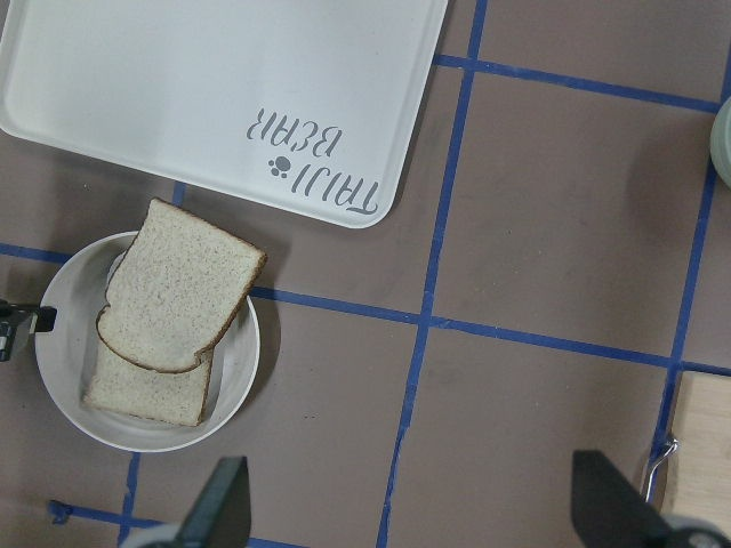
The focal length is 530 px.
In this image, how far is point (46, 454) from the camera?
505 millimetres

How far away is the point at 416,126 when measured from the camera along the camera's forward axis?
486 mm

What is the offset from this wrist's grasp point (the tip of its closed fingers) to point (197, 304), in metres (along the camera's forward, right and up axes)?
(0.297, -0.159, 0.032)

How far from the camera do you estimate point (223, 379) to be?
49.6 centimetres

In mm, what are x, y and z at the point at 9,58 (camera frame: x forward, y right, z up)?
(482, -328, 197)

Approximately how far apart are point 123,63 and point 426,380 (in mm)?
404

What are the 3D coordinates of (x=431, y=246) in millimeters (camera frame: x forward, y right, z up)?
(491, 59, 26)

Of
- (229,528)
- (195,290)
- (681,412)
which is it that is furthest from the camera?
(681,412)

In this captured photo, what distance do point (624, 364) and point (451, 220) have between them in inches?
8.26

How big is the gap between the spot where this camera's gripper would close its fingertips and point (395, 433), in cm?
35.2

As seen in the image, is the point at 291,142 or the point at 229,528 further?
the point at 291,142

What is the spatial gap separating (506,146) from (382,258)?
0.503 feet

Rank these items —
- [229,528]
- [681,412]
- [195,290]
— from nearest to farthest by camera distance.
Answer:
[229,528], [195,290], [681,412]

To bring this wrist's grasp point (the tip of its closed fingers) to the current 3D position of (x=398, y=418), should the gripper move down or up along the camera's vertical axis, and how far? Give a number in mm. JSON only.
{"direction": "down", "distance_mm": 78}

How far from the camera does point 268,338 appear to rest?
19.61 inches

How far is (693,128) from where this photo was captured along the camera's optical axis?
1.590 feet

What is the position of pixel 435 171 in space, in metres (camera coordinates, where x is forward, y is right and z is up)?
(0.488, 0.062, 0.094)

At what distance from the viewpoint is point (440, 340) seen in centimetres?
49.5

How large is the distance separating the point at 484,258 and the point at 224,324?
0.242 metres

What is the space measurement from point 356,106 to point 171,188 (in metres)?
0.187

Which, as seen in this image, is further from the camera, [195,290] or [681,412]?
[681,412]

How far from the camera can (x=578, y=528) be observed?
0.464 feet

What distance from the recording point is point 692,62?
0.482 m

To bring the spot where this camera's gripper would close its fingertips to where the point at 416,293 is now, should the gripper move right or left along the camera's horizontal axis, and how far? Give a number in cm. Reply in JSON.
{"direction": "right", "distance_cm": 3.3}

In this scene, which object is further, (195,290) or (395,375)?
(395,375)

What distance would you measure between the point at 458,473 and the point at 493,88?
35.9 cm

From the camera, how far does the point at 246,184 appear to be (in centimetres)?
48.9
